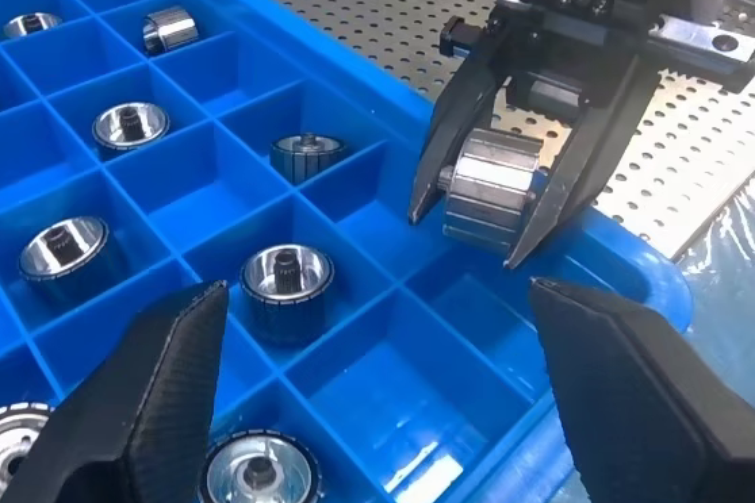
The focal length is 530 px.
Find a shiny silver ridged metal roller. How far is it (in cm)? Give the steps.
Pixel: (169, 30)
Edge pixels: (144, 37), (194, 21)
Size in the image = sqrt((194 - 144)**2 + (37 - 21)**2) = 52 px
True size ~ 3.0 cm
Depth = focal length * true size / size in the image = 530 * 3.0 / 52 = 30.6 cm
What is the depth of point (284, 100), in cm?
25.2
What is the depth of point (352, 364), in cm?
19.5
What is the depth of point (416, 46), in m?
0.368
